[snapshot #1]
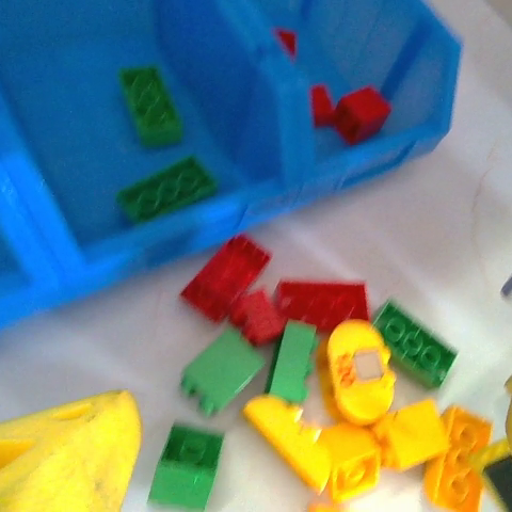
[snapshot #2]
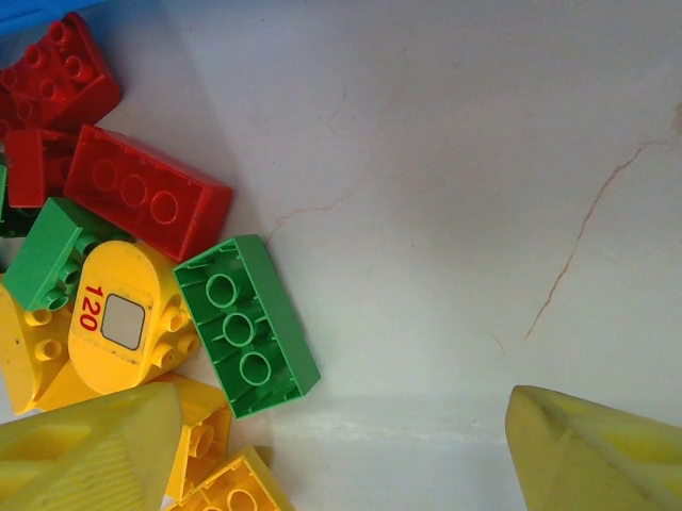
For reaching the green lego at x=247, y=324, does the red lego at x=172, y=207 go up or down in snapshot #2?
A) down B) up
A
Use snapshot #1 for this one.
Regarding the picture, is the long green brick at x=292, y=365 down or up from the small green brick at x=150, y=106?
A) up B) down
B
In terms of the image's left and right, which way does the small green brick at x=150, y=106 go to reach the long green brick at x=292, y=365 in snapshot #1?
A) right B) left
A
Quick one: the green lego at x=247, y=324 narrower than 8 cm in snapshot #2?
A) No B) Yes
B
